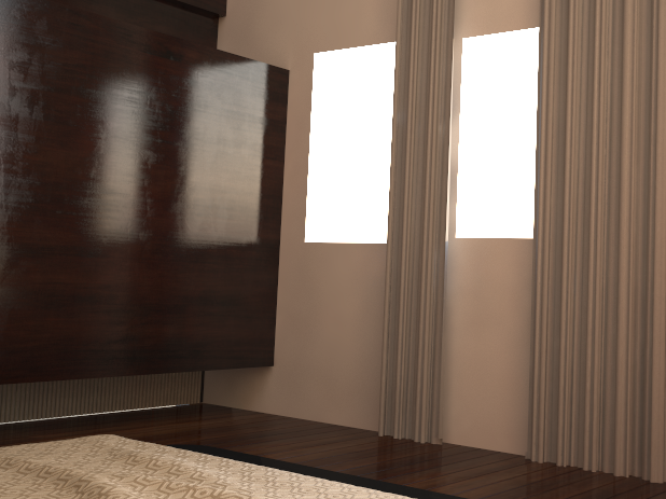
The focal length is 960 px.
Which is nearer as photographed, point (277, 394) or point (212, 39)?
point (277, 394)

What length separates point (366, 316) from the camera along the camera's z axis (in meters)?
5.32

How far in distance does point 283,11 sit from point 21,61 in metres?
1.92

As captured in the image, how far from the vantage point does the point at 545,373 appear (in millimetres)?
4520

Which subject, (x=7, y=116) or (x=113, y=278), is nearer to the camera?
(x=7, y=116)

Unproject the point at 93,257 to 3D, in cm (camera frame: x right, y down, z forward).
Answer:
(-117, 3, 476)

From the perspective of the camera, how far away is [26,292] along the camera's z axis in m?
4.49

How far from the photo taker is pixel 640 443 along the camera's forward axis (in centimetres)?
423

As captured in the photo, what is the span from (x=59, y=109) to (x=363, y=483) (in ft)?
9.53

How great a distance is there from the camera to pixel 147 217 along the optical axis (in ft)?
16.4

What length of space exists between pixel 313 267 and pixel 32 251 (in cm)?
167

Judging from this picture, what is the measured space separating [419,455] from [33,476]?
2.75 meters

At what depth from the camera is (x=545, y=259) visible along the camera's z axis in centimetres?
450

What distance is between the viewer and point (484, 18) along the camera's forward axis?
491cm

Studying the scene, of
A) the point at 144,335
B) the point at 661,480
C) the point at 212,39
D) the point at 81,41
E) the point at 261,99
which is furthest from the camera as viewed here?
the point at 212,39

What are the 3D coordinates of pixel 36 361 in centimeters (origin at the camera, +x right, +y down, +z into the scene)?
(-137, 51, 454)

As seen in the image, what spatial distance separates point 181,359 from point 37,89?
1609 millimetres

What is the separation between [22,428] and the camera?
4.95 meters

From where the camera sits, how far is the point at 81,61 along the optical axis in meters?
4.68

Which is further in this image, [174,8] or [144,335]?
[174,8]

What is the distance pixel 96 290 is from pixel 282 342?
1314 millimetres

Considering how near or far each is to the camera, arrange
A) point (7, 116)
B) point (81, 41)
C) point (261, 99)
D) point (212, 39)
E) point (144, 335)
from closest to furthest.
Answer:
point (7, 116)
point (81, 41)
point (144, 335)
point (261, 99)
point (212, 39)

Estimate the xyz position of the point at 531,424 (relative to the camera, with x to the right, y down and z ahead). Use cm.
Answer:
(94, 83, 455)
